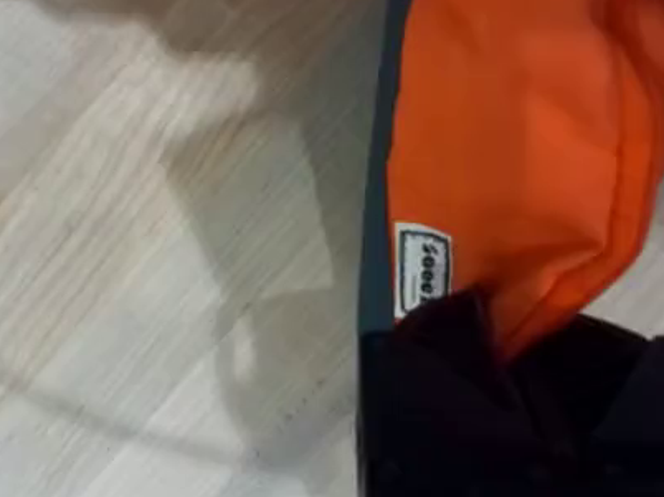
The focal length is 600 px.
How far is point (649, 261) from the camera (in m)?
0.283
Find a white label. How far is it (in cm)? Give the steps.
Location: (422, 269)
Edges: (396, 269), (452, 271)
Apparent size = √((452 - 396)² + (271 - 269)²) = 56 px
Physical size ≈ 1.8 cm
Depth = focal length · physical size / apparent size = 600 · 1.8 / 56 = 19.3 cm
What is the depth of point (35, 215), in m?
0.212
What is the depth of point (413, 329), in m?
0.164
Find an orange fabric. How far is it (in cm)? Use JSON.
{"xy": [549, 121], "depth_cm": 14.9}
